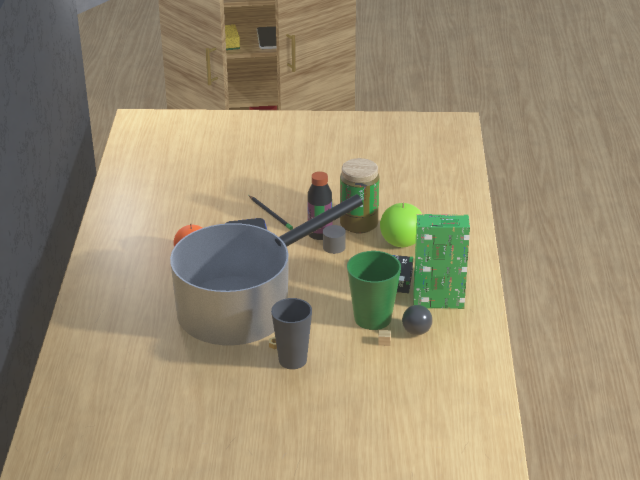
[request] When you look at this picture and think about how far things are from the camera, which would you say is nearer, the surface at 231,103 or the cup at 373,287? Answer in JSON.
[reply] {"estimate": "cup at 373,287"}
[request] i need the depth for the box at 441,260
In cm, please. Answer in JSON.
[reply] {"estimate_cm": 225}
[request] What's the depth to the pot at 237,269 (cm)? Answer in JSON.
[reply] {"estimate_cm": 238}
